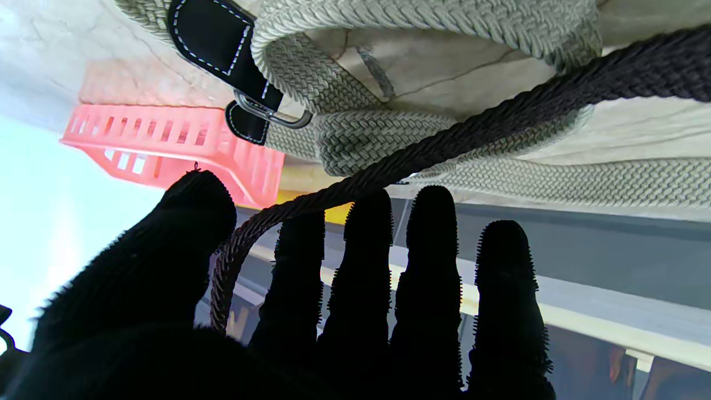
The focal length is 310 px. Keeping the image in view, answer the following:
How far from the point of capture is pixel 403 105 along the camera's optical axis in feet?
0.687

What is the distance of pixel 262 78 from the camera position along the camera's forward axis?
6.48 inches

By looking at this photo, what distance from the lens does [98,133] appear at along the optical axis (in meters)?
0.339

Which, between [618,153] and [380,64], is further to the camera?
[618,153]

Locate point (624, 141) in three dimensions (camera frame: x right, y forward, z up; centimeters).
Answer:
(16.6, 19.4, 3.6)

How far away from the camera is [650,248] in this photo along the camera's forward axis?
0.325 m

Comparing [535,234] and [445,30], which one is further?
[535,234]

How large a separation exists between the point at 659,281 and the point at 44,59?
0.616 m

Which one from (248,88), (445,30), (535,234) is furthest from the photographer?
(535,234)

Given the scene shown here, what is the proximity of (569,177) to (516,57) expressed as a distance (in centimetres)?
14.4

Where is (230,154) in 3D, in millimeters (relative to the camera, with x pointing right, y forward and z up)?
(-120, 295, 44)

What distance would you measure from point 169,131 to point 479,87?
284 mm

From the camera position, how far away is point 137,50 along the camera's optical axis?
0.698ft

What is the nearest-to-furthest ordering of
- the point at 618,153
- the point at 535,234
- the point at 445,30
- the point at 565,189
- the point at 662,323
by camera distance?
the point at 445,30 < the point at 618,153 < the point at 565,189 < the point at 662,323 < the point at 535,234

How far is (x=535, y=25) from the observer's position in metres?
0.088

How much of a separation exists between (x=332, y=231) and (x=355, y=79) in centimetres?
44.7

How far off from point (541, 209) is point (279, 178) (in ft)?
1.097

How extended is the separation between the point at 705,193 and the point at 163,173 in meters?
0.565

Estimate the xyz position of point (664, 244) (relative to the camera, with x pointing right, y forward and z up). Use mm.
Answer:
(318, 320, -45)

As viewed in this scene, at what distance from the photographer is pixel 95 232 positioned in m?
0.854

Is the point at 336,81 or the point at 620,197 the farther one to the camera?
the point at 620,197

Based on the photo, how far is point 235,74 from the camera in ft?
0.518

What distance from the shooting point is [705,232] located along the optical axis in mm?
304
